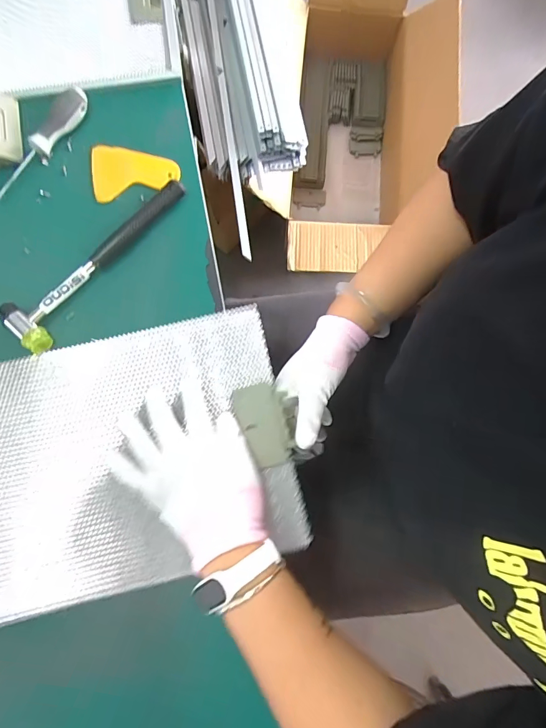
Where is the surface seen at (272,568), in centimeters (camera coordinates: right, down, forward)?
(-0.1, 17.0, 31.9)

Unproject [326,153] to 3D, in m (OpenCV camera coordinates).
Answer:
(0.146, -0.577, 1.054)

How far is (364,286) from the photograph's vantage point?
396 mm

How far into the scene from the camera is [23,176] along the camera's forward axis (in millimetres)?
446

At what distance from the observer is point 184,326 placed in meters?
0.416

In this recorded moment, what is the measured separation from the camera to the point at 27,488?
0.389 metres

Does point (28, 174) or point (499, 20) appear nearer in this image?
point (28, 174)

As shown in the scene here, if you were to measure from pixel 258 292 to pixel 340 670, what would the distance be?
108.2 centimetres

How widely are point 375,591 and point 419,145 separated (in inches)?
49.20

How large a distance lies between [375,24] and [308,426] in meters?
1.117

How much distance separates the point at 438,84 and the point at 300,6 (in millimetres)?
431

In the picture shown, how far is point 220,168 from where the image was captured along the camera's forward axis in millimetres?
627

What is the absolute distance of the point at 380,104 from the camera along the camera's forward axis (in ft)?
3.528

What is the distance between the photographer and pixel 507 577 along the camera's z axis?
0.696 ft

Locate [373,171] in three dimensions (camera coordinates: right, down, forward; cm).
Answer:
(28.1, -53.7, 107.3)

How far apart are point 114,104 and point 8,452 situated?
0.419m

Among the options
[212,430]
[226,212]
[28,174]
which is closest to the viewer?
[212,430]

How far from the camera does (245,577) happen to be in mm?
306

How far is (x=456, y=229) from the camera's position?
376mm

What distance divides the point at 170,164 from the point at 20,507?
406 millimetres

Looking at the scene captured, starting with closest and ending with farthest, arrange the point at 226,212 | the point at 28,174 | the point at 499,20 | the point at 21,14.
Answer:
the point at 28,174 < the point at 21,14 < the point at 226,212 < the point at 499,20

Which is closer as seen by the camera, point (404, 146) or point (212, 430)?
point (212, 430)

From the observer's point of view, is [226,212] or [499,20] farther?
[499,20]
